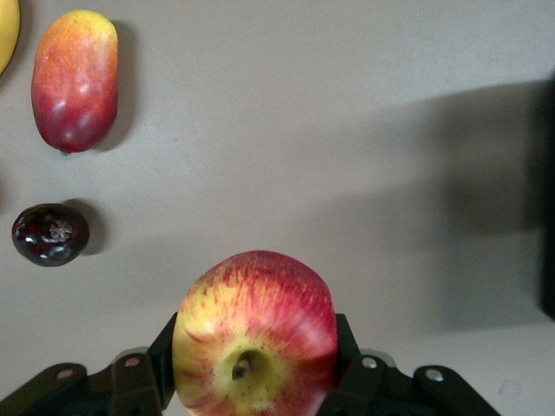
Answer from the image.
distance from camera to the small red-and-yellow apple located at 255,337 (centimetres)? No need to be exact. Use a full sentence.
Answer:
From the viewpoint of this photo, the small red-and-yellow apple located at 255,337 is 11 cm away.
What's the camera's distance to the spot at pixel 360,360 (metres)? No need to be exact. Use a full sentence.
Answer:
In camera coordinates, the spot at pixel 360,360 has a depth of 0.11 m.
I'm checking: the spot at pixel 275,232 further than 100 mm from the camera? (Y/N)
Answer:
Y
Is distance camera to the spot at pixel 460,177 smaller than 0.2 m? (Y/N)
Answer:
N
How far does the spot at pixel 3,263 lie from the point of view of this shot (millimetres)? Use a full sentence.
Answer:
Seen from the camera, the spot at pixel 3,263 lies at a depth of 361 mm.
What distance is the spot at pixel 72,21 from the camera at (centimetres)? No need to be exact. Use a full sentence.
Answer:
In this image, the depth of the spot at pixel 72,21 is roughly 27 cm.
